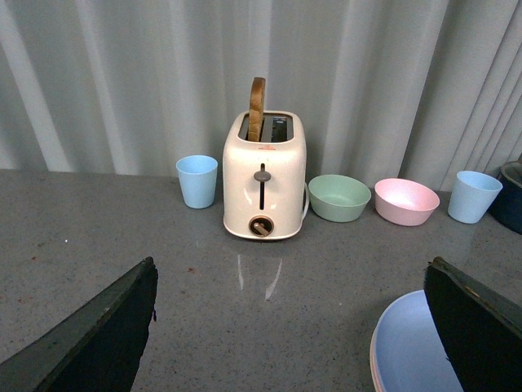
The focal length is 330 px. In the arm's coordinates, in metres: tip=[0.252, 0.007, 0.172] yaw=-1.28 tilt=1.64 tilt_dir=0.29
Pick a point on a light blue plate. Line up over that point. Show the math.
Light blue plate: pixel (412, 363)
Going straight down, the gripper lands: below the image
Gap right in the image ≈ 0.172 m
Gap up in the image ≈ 0.166 m
Image right, in the arm's axes = (cos(yaw), sin(yaw)) = (cos(-1.28), sin(-1.28)) = (0.287, -0.958)
Image up, in the arm's axes = (-sin(yaw), cos(yaw)) = (0.958, 0.287)
Move = gap right · image right + gap up · image up = 0.172 · (0.287, -0.958) + 0.166 · (0.958, 0.287) = (0.208, -0.117) m
Target = tip + move = (0.252, 0.007) + (0.208, -0.117) = (0.460, -0.110) m
Length of the move = √(0.208² + (-0.117)²) = 0.239 m
Already lined up (within 0.02 m)? 0.239 ≥ 0.02, so no
